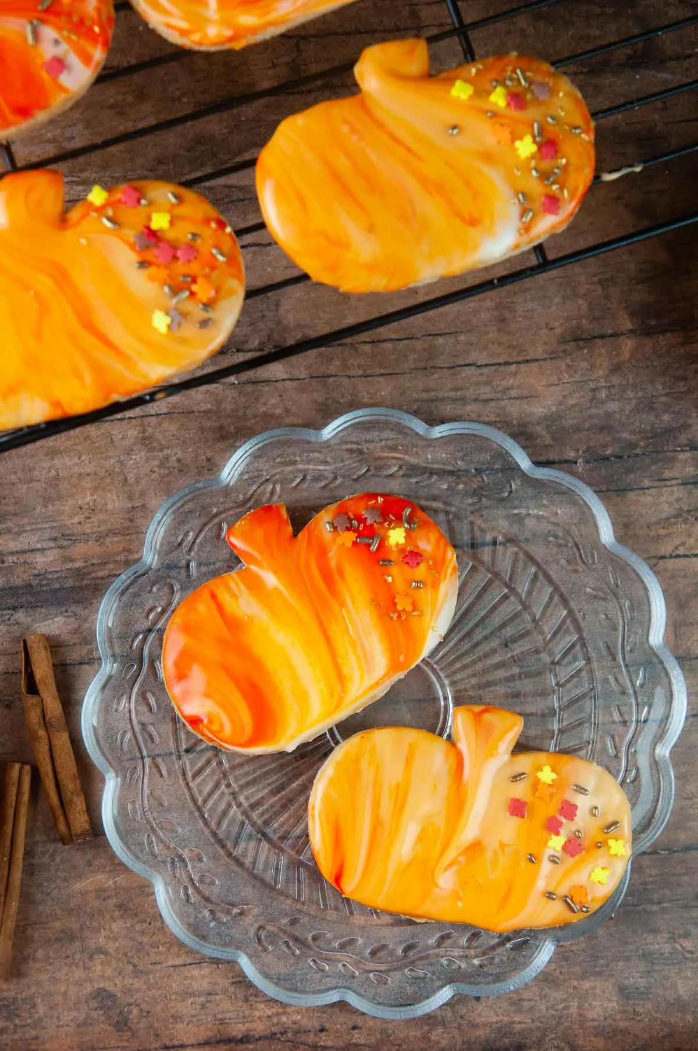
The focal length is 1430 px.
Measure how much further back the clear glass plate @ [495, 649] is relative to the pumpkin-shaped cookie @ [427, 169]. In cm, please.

6.0 cm

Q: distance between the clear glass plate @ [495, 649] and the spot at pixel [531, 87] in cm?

16.5 cm

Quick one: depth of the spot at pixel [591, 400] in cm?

44.3 cm

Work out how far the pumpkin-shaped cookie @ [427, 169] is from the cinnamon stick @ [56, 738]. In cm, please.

20.3 cm

